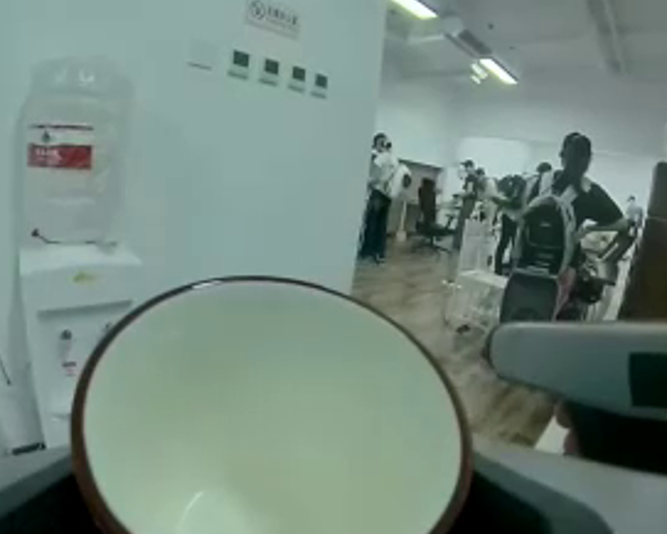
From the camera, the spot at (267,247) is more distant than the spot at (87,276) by 2.5 feet.
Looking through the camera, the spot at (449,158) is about 18.3 feet away.
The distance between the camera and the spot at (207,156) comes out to 3.9 feet.
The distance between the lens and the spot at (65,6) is 2.3 feet.
